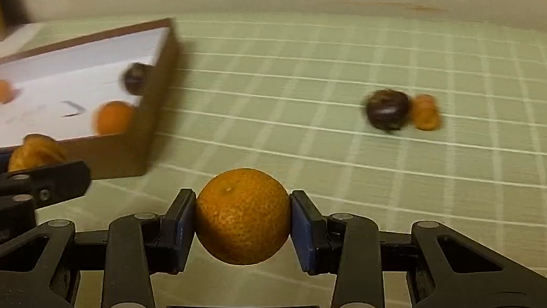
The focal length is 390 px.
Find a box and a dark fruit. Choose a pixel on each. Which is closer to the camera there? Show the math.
Box: at (66, 80), depth ≈ 46.5 cm
Dark fruit: at (387, 108), depth ≈ 28.8 cm
Depths: 28.8 < 46.5
Answer: dark fruit
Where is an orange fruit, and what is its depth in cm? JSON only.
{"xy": [242, 207], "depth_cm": 11.8}
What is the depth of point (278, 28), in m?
0.465
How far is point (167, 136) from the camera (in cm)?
34.2
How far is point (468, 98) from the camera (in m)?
0.304
